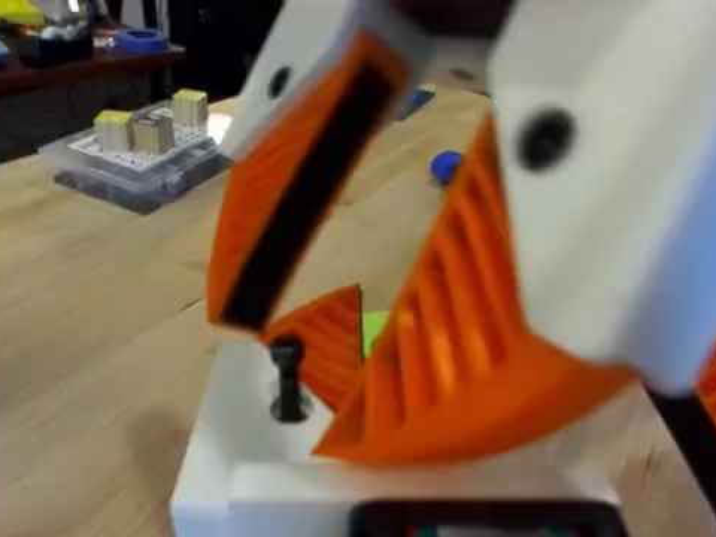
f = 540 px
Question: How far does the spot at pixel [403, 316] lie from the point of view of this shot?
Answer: Roughly 87 mm

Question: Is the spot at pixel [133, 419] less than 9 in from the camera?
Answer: No

